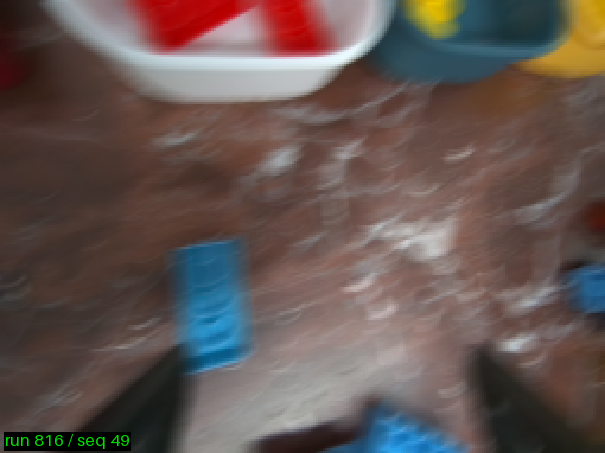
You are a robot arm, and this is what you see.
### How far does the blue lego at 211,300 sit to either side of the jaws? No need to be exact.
Around 65 mm left.

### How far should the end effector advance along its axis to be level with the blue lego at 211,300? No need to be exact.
The blue lego at 211,300 is 64 mm ahead.

